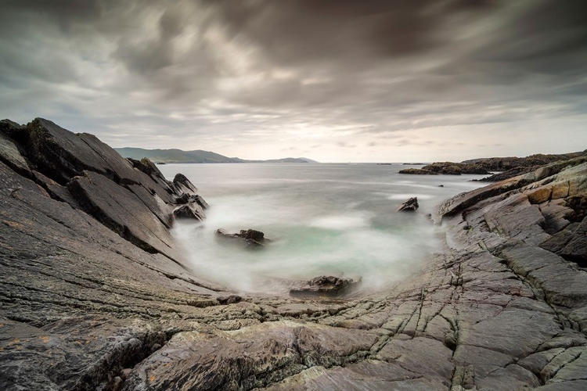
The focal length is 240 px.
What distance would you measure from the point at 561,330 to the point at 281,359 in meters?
7.20

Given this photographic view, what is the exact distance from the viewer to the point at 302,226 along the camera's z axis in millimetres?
22859

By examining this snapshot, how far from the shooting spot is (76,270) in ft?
18.9

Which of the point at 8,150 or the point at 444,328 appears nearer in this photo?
the point at 444,328

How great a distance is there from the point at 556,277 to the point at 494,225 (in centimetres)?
734

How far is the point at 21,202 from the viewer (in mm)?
6766

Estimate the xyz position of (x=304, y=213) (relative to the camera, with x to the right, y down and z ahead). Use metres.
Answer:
(1.35, 2.19, 28.39)

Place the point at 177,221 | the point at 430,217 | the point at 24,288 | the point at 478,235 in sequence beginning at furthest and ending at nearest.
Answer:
the point at 430,217 > the point at 177,221 > the point at 478,235 > the point at 24,288

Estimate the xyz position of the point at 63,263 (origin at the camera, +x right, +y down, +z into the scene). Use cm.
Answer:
(-558, 164, 577)

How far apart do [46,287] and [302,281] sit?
1007 cm

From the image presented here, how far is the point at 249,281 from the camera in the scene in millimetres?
12844

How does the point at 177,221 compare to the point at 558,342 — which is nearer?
the point at 558,342

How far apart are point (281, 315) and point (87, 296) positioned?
192 inches

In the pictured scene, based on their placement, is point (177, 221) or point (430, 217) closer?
point (177, 221)

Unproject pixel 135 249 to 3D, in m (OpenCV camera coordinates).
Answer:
(-6.47, 2.19, 9.73)

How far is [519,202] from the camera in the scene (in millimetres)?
14367

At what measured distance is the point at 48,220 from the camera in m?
7.00

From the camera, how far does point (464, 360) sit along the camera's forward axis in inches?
216

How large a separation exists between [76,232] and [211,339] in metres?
6.17

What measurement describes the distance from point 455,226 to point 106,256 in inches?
833

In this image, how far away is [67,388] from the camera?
3.15 meters

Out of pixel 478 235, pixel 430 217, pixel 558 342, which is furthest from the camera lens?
pixel 430 217

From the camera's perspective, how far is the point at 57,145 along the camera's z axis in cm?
1062
